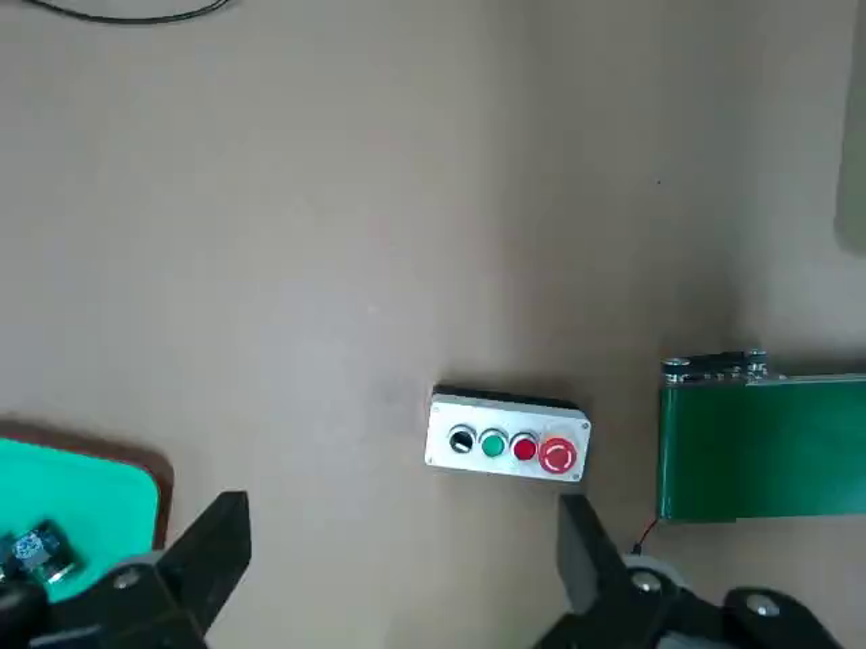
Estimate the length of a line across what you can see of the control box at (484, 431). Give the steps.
Actual size: about 16.9 cm
Opposite edges: (429, 425), (588, 444)
Size in pixels = sqrt((588 - 429)^2 + (444 - 425)^2) = 160 px
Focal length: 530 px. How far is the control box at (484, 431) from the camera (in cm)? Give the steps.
Distance = focal length * actual size / size in pixels = 530 * 16.9 / 160 = 56.0 cm
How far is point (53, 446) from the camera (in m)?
0.61
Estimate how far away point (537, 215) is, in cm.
58.3
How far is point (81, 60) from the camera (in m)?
0.56
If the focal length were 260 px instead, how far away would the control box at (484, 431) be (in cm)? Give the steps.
Distance = focal length * actual size / size in pixels = 260 * 16.9 / 160 = 27.5 cm
